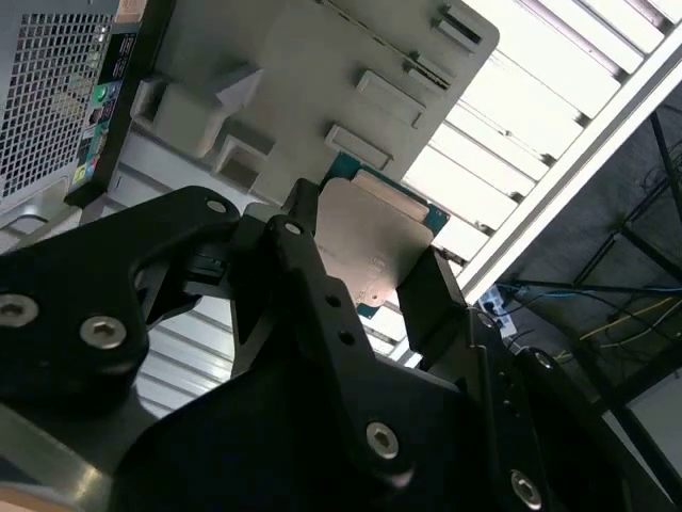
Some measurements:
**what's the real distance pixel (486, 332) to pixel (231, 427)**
about 7.6 cm

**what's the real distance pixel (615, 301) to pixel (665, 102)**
about 63.2 cm

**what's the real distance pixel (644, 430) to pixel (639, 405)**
about 6.6 cm

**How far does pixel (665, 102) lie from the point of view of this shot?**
about 110.5 cm

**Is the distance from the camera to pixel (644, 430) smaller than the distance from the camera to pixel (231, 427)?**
no

